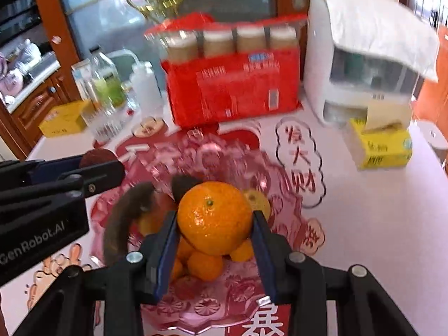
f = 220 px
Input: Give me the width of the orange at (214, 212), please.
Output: 37 mm
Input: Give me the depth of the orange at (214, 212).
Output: 101 mm
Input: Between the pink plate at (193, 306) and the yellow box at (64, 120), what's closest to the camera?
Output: the pink plate
